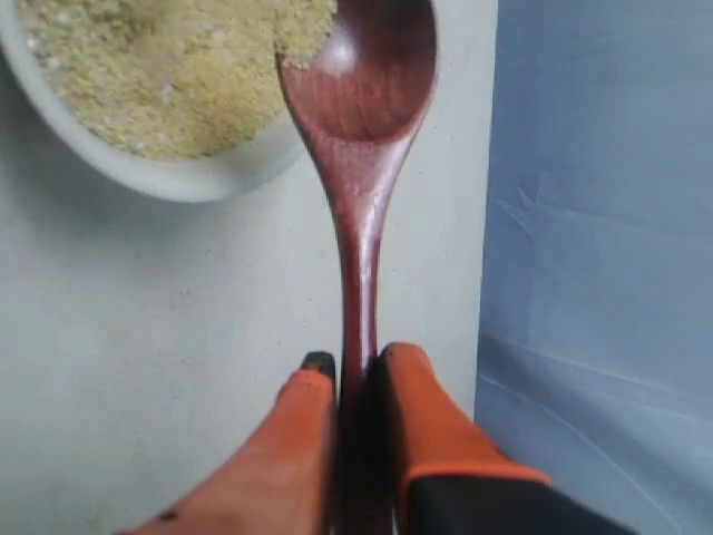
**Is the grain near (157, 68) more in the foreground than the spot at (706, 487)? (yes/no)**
Yes

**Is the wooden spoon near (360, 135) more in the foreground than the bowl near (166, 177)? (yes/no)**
Yes

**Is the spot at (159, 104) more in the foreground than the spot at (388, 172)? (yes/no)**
No

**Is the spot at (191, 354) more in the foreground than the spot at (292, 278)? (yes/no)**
Yes

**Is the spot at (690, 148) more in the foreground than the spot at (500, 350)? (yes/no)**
Yes

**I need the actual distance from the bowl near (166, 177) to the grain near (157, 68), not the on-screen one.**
~31 millimetres

